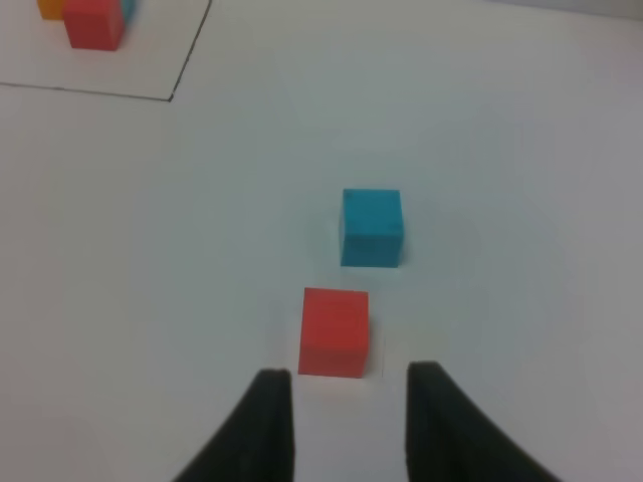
Q1. How far are the pincers' tips from the red cube near (334, 332)?
A1. 24.3 cm

Q2. How far does the blue cube near (372, 227) sit to either side of the jaws?
A2. right by 3.9 cm

Q3. the depth at the blue cube near (372, 227)?
A3. 41.0 cm

